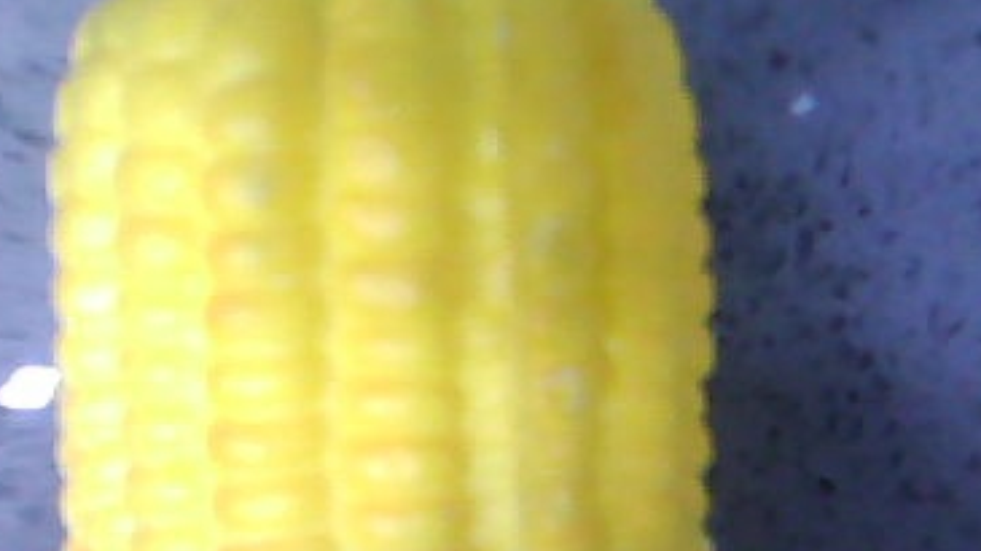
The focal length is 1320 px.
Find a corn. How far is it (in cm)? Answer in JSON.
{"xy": [385, 286], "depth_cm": 8.1}
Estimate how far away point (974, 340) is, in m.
0.153
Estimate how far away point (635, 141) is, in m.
0.088
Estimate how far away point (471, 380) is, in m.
0.081
